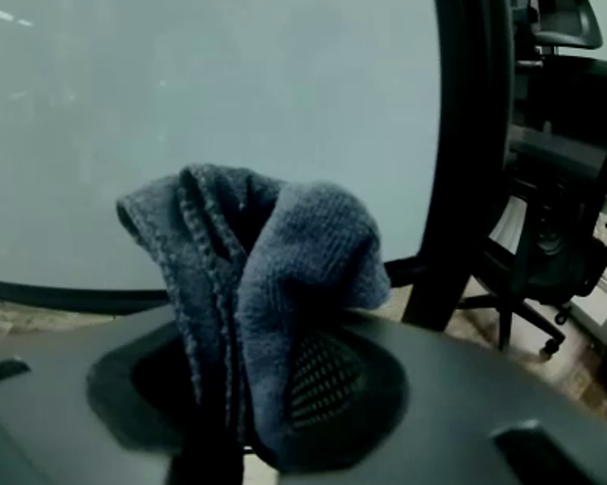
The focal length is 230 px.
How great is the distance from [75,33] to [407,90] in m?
0.636

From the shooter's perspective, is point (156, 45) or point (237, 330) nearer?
point (237, 330)

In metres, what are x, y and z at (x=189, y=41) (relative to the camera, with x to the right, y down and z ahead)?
(-0.172, -0.317, 0.254)

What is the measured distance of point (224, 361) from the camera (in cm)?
8.4

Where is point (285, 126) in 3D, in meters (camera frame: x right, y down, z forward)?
(-0.025, -0.193, 0.362)

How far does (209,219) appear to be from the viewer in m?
0.084

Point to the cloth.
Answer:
(249,269)

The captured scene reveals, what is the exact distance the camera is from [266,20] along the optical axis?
271 mm

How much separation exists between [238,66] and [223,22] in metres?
0.081

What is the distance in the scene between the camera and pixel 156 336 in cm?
6.6

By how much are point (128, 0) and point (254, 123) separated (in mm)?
323

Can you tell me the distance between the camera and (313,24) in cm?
29.1

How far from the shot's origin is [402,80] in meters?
0.371

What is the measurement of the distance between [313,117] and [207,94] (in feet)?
0.607

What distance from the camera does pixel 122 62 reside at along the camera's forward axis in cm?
23.7

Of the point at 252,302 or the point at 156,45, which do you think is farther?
the point at 156,45

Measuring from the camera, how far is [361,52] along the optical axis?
1.090 ft

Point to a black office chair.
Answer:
(551, 145)
